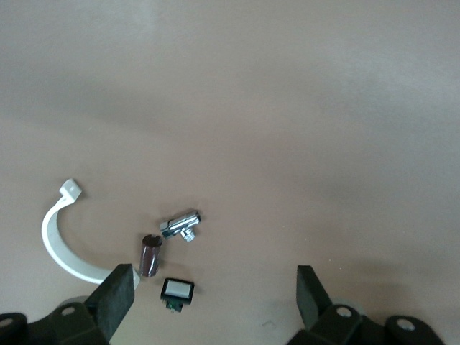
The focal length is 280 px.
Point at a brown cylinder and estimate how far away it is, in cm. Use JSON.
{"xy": [152, 242], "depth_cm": 41.2}
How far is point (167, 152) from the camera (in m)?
0.368
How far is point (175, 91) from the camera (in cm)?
33.4
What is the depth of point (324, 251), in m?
0.435
